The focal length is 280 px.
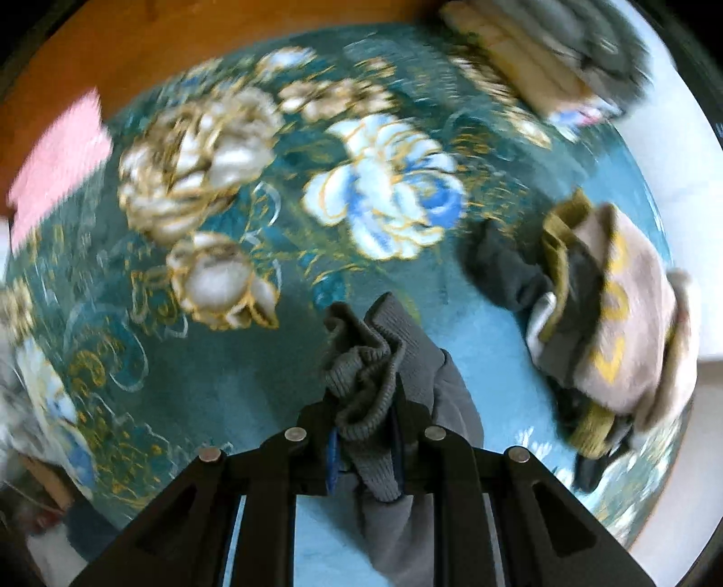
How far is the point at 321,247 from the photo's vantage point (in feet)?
0.81

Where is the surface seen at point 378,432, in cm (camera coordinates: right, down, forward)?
(0.7, 4.5, 9.4)

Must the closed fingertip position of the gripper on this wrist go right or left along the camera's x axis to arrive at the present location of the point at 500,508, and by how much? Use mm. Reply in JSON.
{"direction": "right", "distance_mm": 37}

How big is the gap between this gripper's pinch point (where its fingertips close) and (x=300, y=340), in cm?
11.1

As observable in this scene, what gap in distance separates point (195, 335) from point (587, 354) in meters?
0.39

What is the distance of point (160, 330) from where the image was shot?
202 mm

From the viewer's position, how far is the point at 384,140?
0.933ft

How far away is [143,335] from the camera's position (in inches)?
7.74

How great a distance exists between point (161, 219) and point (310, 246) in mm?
151

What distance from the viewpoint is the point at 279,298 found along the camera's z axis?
0.23m

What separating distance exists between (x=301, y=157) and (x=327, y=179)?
0.04 m

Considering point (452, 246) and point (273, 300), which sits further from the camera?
point (452, 246)

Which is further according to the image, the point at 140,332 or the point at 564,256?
the point at 564,256

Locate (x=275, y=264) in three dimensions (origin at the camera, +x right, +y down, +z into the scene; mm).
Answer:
(-75, -38, 236)

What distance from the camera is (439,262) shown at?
27.7 centimetres

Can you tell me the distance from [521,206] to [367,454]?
374mm

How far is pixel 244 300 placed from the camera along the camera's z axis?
0.712 feet

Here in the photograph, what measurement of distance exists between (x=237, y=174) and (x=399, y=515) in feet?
0.96

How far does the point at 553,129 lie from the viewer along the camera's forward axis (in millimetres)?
397

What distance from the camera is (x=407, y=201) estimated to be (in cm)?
27.8

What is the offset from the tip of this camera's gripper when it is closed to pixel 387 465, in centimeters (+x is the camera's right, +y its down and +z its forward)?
(1.1, 2.9, -3.1)

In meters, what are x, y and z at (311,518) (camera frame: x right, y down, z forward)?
(-0.047, 0.205, 0.211)

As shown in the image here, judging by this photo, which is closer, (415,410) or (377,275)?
(415,410)

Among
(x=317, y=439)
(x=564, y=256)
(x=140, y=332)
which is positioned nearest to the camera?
(x=317, y=439)

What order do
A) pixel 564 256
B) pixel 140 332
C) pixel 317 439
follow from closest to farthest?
1. pixel 317 439
2. pixel 140 332
3. pixel 564 256

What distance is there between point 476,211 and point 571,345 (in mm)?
193

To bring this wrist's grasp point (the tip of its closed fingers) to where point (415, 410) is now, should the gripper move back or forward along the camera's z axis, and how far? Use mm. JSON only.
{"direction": "back", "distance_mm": 43}
